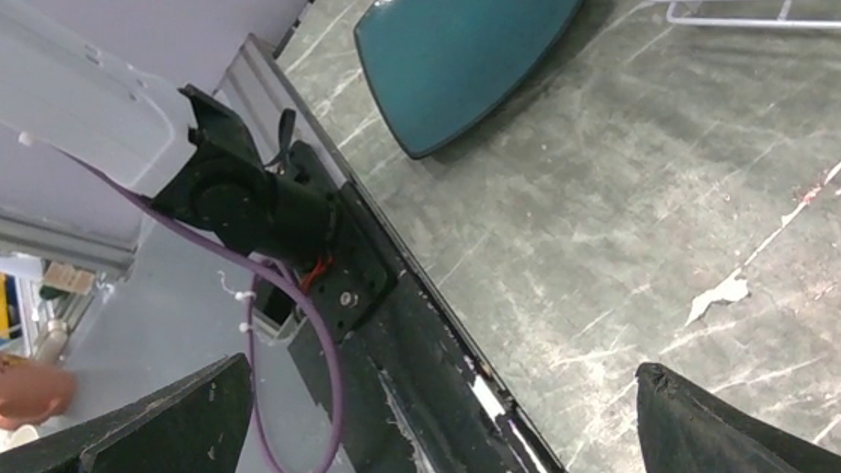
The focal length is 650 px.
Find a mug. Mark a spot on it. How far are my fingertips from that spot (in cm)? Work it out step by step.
Where the fingertips would meet: pixel (439, 373), depth ≈ 14.9 cm
Mug: pixel (12, 390), depth ≈ 71.2 cm
Ahead = object depth − fingertip depth = 71.2 − 14.9 = 56.3 cm
Right of the fingertips ≈ -49.2 cm
Down from the fingertips ≈ 9.1 cm
Total distance = √(ahead² + right² + down²) = √(56.3² + (-49.2)² + 9.1²) = 75.3 cm
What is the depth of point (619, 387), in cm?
34.7
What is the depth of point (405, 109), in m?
0.478
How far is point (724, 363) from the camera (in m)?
0.315
